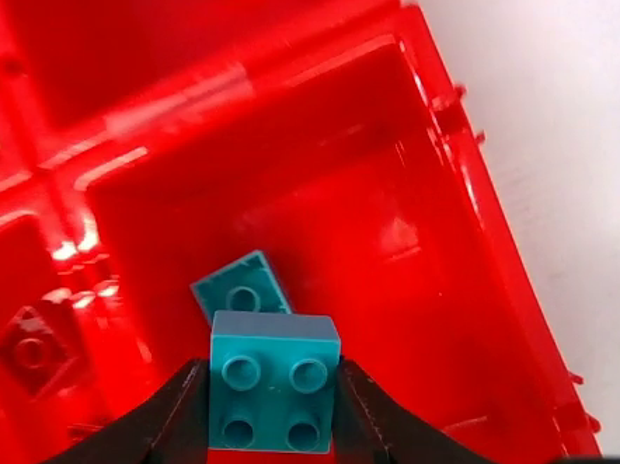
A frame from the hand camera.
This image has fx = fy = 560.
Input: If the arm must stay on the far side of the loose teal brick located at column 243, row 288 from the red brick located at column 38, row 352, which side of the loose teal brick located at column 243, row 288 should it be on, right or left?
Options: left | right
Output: right
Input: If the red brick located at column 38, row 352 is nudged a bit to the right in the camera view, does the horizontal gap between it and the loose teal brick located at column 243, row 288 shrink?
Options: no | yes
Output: yes
